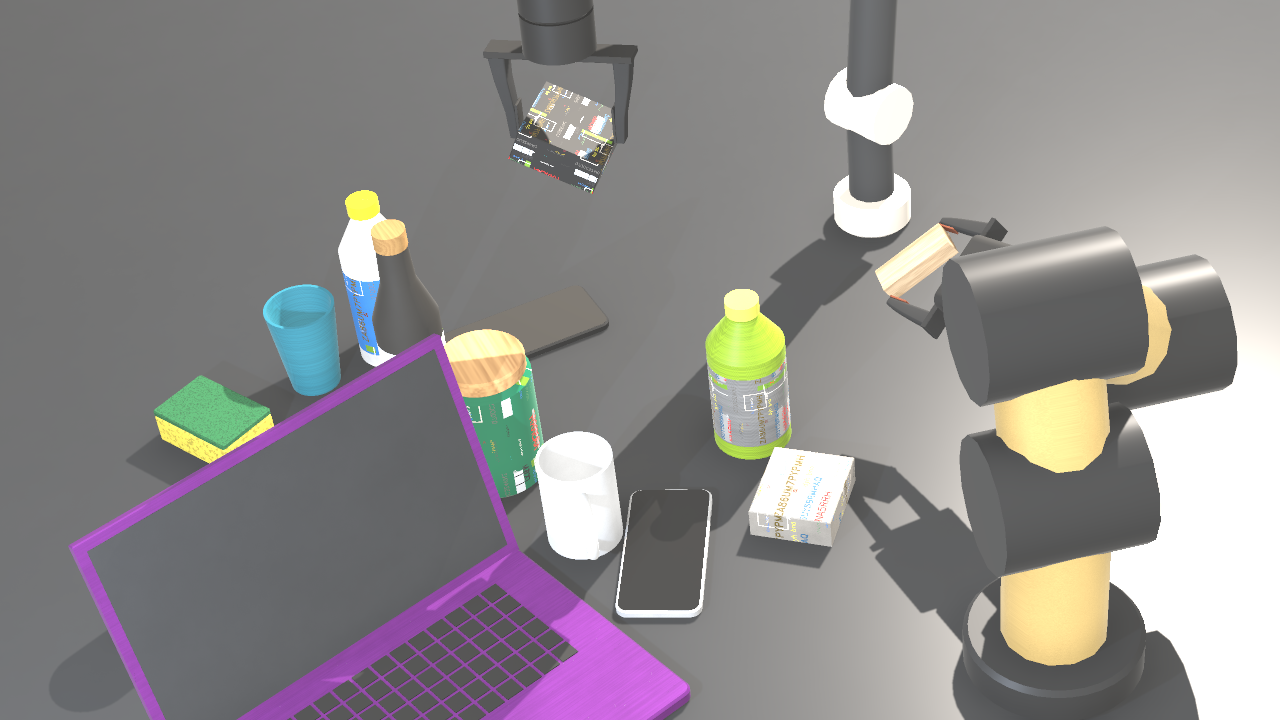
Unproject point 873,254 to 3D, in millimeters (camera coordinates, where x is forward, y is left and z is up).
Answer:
(2205, -231, 104)

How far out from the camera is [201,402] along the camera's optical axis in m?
2.07

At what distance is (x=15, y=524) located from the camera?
2.02 metres

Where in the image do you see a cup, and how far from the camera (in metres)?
(306, 337), 2.064 metres

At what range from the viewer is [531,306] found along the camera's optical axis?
7.151ft

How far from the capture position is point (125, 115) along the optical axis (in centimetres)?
254.3

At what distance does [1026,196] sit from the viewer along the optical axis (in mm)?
2255

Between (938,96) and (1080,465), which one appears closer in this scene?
(1080,465)

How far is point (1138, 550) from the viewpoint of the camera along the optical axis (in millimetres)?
1855

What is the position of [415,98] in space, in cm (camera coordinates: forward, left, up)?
(251.1, 25.3, 29.5)

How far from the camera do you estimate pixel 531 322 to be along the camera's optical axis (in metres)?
2.16

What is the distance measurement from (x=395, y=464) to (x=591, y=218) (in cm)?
55.0

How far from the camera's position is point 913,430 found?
6.555 feet

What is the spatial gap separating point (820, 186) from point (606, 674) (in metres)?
0.70

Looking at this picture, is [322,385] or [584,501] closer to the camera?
[584,501]

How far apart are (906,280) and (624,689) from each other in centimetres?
44.6

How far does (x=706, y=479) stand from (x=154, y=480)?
510 millimetres

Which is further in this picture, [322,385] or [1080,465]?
[322,385]

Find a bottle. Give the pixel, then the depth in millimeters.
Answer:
(748, 380), 1931 millimeters
